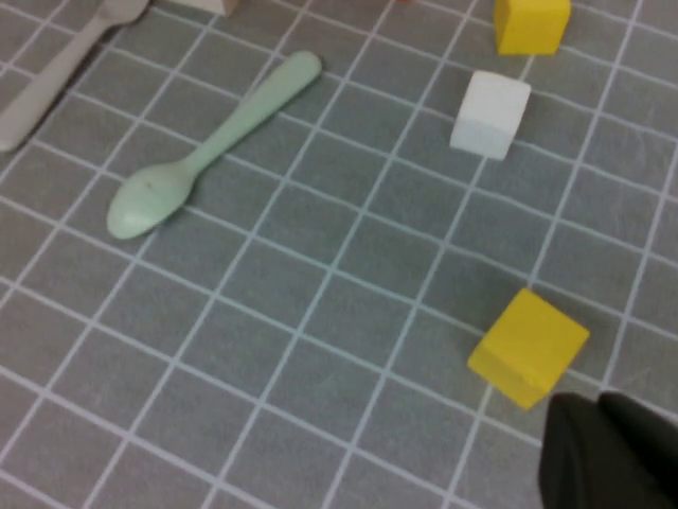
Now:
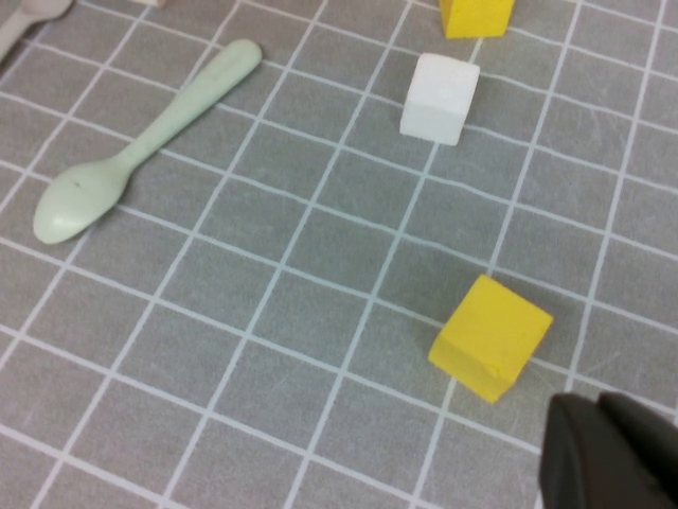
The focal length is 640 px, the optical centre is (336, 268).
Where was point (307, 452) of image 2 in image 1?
[351, 445]
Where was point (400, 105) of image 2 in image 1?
[452, 119]
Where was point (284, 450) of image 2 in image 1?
[329, 441]
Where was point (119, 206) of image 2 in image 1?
[185, 206]
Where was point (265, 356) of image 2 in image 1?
[314, 354]
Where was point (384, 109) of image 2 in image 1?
[435, 122]
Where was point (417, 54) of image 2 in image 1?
[470, 69]
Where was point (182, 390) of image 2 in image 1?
[238, 381]
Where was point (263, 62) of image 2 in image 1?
[322, 73]
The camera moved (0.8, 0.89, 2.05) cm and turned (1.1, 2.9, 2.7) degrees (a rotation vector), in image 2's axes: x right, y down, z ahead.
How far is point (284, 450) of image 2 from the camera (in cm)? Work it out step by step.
In image 1: (329, 441)
Lens distortion: small
Corrected for the turn = (329, 441) rotated by (-1.1, -2.9, -2.7) degrees = (305, 455)
Shift in x = 305 − 284 = 21 px
Pixels from centre = 305 − 336 = -31 px
Depth = (focal length × move right − pixels from centre × move ahead) / shift = (640 × 0.8 − (-31) × 2.05) / 21 = (512 − (-63.55)) / 21 = 575.55 / 21 = 27.4 cm
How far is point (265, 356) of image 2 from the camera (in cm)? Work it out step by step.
In image 1: (314, 354)
Lens distortion: small
Corrected for the turn = (314, 354) rotated by (-1.1, -2.9, -2.7) degrees = (286, 369)
Shift in x = 286 − 265 = 21 px
Pixels from centre = 286 − 336 = -50 px
Depth = (focal length × move right − pixels from centre × move ahead) / shift = (640 × 0.8 − (-50) × 2.05) / 21 = (512 − (-102.5)) / 21 = 614.5 / 21 = 29.3 cm
